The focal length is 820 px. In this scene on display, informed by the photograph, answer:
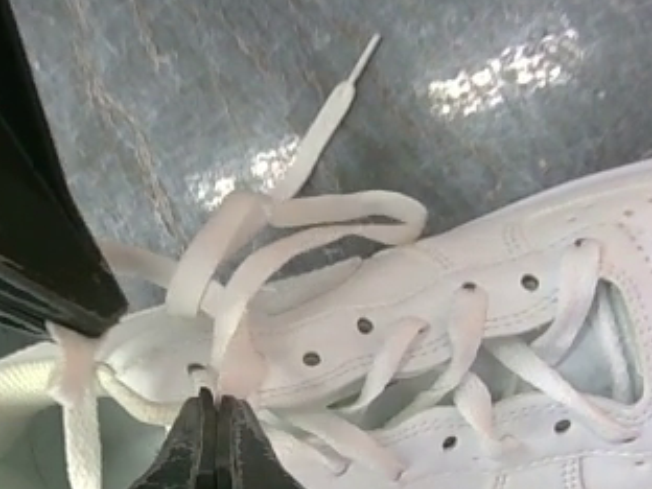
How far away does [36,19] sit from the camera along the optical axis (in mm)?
337

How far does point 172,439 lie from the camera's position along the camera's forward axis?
0.388ft

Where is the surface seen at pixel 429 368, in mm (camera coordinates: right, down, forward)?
(22, 28, 182)

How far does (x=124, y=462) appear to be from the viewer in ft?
0.888

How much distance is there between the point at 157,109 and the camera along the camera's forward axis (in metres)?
0.314

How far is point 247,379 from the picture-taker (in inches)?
6.91

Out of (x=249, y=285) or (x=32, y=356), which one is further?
(x=32, y=356)

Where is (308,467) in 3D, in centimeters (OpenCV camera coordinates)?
(-0.4, 5.0, 18.1)

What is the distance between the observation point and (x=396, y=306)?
0.194 metres

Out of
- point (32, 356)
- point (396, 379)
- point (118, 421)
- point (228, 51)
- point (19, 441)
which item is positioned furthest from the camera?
point (228, 51)

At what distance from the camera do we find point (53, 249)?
0.546ft

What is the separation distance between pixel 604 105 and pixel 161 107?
156 mm

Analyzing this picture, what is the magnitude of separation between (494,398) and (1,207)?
4.57 inches

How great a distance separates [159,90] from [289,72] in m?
0.054

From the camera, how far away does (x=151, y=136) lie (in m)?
0.314

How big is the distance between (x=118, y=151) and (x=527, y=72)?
15.4 centimetres

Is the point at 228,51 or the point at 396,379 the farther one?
the point at 228,51

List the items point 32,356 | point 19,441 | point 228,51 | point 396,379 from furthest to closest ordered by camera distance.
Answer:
point 228,51, point 19,441, point 32,356, point 396,379

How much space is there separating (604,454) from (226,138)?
17.2 centimetres

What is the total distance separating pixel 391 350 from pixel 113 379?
6.5 cm

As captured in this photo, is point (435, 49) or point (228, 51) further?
point (228, 51)

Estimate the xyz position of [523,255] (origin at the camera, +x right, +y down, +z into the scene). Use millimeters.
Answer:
(45, 3, 198)

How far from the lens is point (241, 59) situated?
0.302m
